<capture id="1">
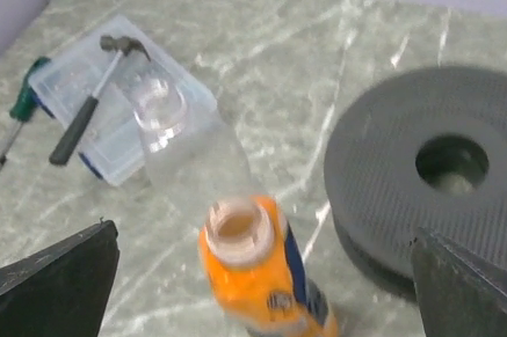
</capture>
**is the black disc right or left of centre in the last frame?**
right

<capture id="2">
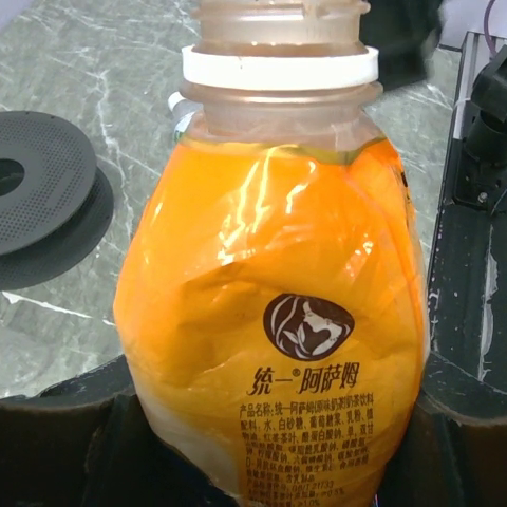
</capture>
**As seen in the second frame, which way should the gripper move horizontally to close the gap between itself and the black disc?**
left

